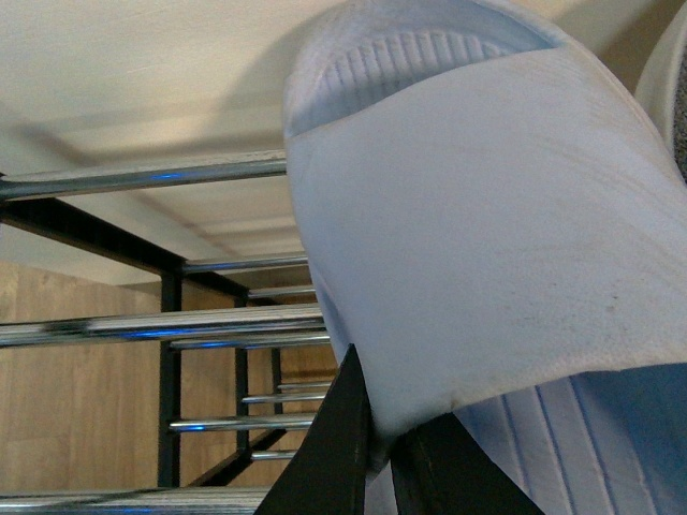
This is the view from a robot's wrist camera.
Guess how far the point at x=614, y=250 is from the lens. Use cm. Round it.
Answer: 7
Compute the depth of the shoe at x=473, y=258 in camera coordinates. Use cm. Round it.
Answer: 7
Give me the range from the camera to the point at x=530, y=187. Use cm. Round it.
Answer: 8
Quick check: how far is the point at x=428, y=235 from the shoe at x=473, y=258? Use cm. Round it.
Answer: 1
